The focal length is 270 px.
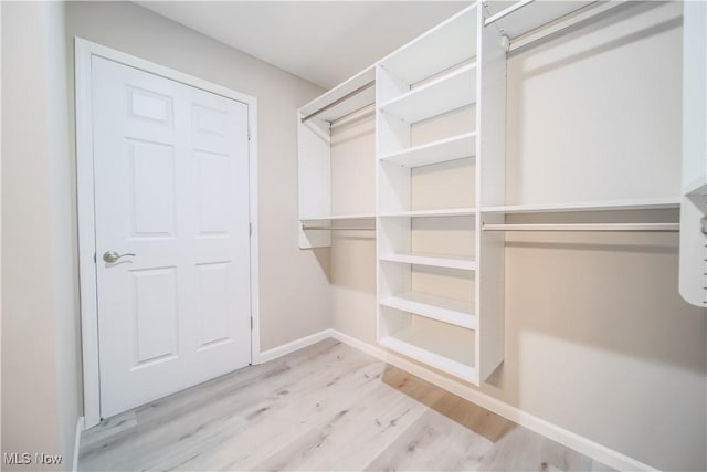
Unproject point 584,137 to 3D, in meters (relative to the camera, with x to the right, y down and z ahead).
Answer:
(1.15, -0.49, 1.33)

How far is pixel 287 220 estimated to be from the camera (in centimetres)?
243

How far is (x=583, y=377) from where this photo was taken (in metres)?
1.36

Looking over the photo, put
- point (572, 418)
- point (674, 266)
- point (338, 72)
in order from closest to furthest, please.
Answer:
point (674, 266) < point (572, 418) < point (338, 72)

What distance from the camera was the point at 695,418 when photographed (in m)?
1.11

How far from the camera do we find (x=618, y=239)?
1.25m

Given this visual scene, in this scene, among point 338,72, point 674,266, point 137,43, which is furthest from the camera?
point 338,72

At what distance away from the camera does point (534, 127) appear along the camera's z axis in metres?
1.48

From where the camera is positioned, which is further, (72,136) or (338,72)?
(338,72)

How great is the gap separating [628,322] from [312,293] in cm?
220

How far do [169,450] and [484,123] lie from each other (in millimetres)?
2339

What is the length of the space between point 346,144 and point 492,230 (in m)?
1.64

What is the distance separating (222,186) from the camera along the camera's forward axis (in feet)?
6.68

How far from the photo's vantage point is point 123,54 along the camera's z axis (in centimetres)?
161

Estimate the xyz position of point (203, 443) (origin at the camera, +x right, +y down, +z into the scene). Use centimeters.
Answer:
(-80, 111, 144)

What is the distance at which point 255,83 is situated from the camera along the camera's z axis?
7.21 feet

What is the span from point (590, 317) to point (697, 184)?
80cm

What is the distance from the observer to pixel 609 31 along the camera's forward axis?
1.26 m

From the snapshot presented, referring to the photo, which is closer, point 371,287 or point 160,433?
point 160,433

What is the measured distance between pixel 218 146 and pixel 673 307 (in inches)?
107

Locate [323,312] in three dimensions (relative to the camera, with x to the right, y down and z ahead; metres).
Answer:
(-0.31, 0.78, 2.74)

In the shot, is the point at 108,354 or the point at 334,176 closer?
the point at 108,354

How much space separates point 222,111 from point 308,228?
46.0 inches
